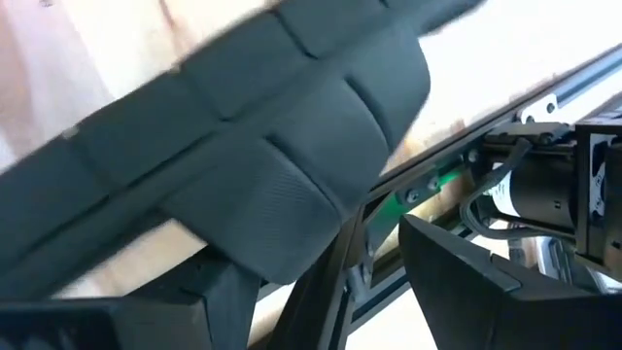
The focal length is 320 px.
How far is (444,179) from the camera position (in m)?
0.22

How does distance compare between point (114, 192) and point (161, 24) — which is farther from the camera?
point (161, 24)

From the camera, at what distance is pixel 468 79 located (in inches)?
9.49

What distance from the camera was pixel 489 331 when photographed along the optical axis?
6.5 cm

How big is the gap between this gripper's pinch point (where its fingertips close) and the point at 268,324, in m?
0.10

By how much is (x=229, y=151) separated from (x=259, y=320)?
5.39 inches

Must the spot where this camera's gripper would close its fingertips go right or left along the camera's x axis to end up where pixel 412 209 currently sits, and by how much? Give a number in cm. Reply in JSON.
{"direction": "right", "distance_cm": 5.5}

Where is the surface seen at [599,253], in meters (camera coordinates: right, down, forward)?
(0.149, 0.041, 0.162)

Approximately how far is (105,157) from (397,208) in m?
0.16

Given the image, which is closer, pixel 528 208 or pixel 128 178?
pixel 128 178

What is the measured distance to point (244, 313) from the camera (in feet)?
0.26

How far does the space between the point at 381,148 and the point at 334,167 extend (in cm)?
1.4

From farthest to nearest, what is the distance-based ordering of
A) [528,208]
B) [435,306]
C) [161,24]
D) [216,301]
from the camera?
[528,208] > [161,24] > [435,306] > [216,301]

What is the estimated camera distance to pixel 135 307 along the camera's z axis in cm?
3.6

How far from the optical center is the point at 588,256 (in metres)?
0.17

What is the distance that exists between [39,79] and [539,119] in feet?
1.06

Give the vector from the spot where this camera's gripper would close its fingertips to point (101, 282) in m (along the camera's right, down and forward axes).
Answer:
(-0.111, 0.034, 0.043)

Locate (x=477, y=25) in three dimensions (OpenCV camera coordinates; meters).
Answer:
(0.129, -0.113, 0.240)

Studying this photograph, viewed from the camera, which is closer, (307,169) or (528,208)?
(307,169)

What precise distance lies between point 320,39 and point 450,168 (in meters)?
0.18

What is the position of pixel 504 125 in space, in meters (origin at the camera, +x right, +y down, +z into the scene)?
(0.133, -0.032, 0.214)

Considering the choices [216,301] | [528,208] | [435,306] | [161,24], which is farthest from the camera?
[528,208]

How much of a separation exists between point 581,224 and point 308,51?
0.19 meters

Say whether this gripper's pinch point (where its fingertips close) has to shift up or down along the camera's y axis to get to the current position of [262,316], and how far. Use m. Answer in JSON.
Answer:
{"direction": "down", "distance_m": 0.062}

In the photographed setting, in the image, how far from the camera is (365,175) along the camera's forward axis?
0.08 metres

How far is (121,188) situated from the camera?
0.07m

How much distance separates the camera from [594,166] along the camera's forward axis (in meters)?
0.16
